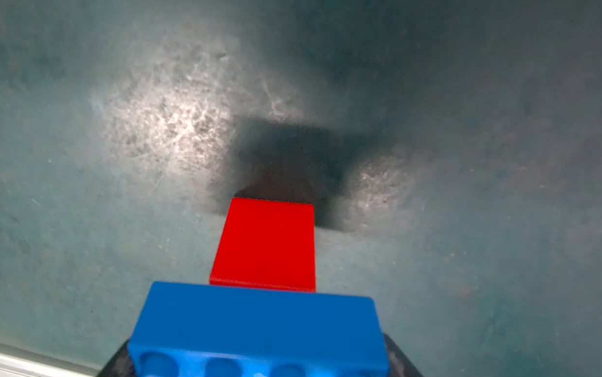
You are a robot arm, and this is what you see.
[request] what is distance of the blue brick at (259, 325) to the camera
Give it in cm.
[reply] 7.9 cm
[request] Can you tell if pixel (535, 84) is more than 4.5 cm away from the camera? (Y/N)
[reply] Y
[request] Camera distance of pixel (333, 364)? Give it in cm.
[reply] 7.6 cm
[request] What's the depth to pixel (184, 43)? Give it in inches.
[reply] 3.8 in
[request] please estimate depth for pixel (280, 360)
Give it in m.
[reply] 0.074 m
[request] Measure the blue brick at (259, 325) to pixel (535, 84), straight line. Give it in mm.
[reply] 100 mm
